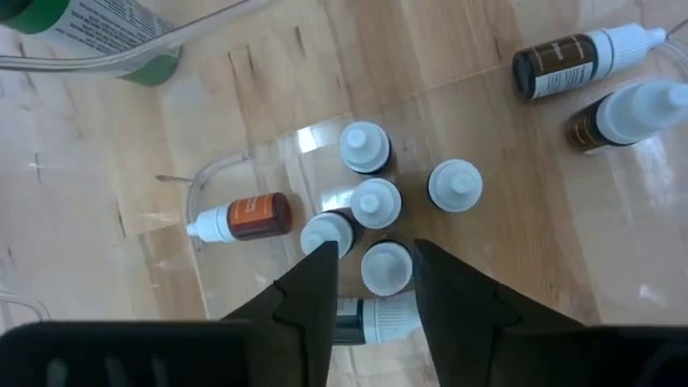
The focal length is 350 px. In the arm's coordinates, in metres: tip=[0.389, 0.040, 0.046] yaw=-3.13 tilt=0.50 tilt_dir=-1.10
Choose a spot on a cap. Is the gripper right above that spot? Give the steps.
Cap: pixel (376, 197)
Where the gripper would land: (388, 253)
Gap right in the image ~ -0.003 m
Gap up in the image ~ 0.020 m
Image right, in the arm's axes = (cos(yaw), sin(yaw)) = (cos(-3.13), sin(-3.13)) = (-1.000, -0.012)
Image up, in the arm's axes = (-sin(yaw), cos(yaw)) = (0.012, -1.000)
Move = gap right * image right + gap up * image up = -0.003 * (-1.000, -0.012) + 0.020 * (0.012, -1.000) = (0.003, -0.020) m
Goal = tip + move = (0.389, 0.040) + (0.003, -0.020) = (0.392, 0.020) m
Distance to move = sqrt(0.003**2 + (-0.020)**2) = 0.02022 m
Lined up (within 0.02 m)? 0.02022 >= 0.02, so no
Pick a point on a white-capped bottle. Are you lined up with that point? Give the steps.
White-capped bottle: pixel (641, 111)
Where the gripper would land: (388, 253)
Gap right in the image ~ 0.081 m
Gap up in the image ~ 0.044 m
Image right, in the arm's axes = (cos(yaw), sin(yaw)) = (cos(-3.13), sin(-3.13)) = (-1.000, -0.012)
Image up, in the arm's axes = (-sin(yaw), cos(yaw)) = (0.012, -1.000)
Move = gap right * image right + gap up * image up = 0.081 * (-1.000, -0.012) + 0.044 * (0.012, -1.000) = (-0.080, -0.045) m
Goal = tip + move = (0.389, 0.040) + (-0.080, -0.045) = (0.309, -0.005) m
Distance to move = sqrt((-0.080)**2 + (-0.045)**2) = 0.092 m
Lined up (within 0.02 m)? 0.092 >= 0.02, so no
